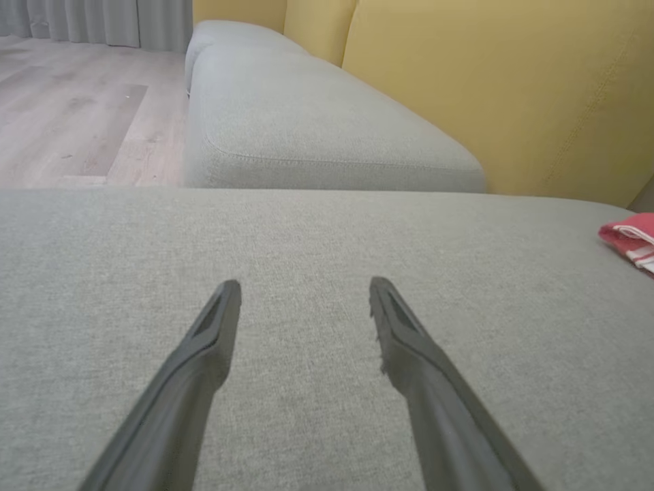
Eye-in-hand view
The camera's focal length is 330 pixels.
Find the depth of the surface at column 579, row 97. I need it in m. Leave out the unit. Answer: 0.575
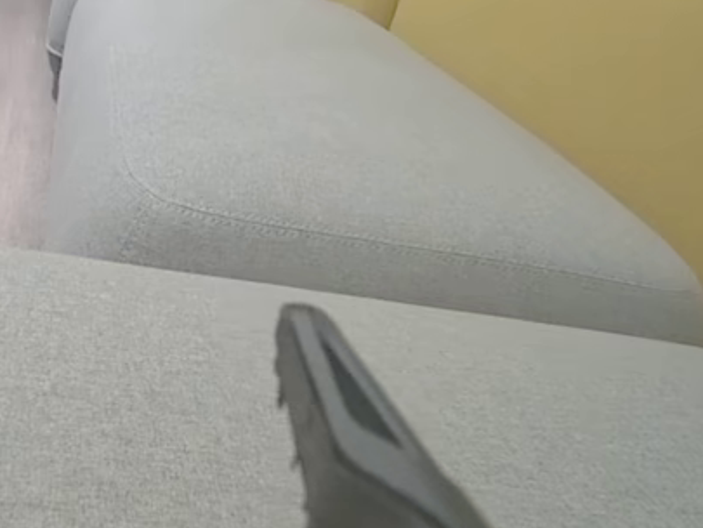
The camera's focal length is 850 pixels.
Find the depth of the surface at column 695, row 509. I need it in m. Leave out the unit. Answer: 0.397
